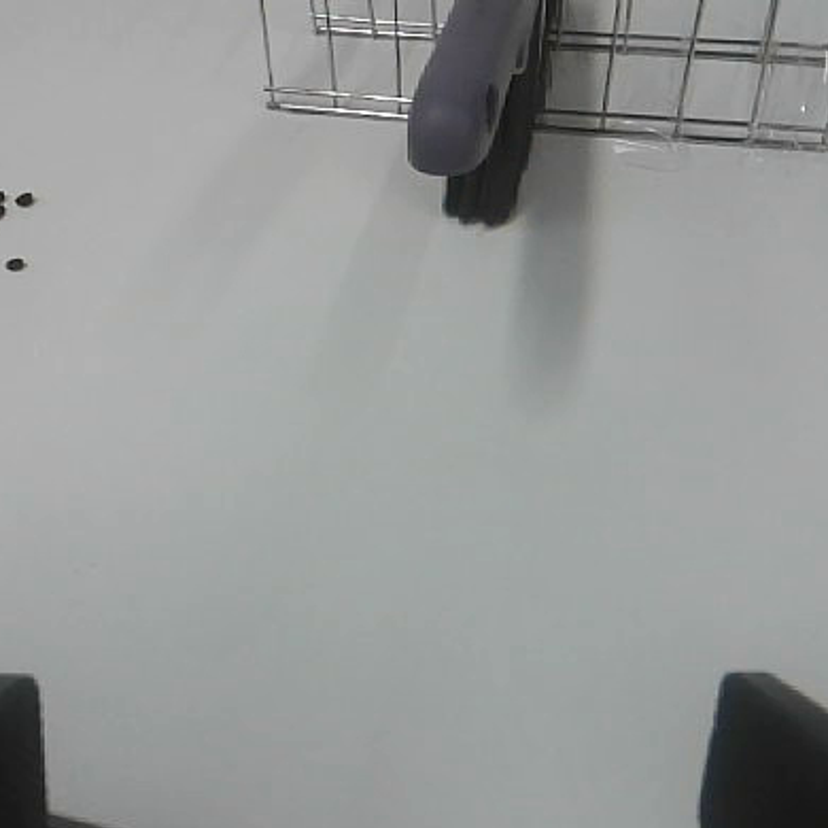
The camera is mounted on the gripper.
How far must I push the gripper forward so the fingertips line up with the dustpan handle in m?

0.297 m.

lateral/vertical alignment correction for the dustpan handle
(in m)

Right by 0.044 m; up by 0.080 m.

